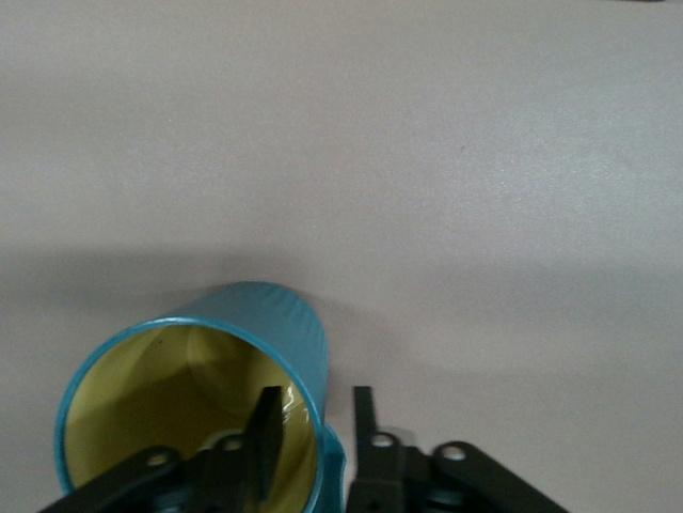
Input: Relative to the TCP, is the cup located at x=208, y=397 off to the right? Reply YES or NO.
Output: NO.
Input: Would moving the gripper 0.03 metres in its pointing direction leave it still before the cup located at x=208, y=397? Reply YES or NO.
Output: YES.
